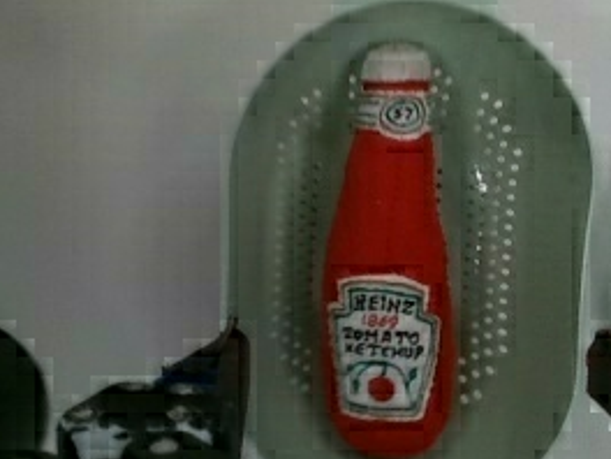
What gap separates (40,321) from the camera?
365 mm

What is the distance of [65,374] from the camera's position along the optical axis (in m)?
0.366

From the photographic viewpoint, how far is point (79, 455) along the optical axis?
10.8cm

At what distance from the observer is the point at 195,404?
4.65 inches

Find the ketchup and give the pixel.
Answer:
(389,286)

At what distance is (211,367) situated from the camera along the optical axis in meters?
0.132

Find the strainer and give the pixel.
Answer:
(262, 237)
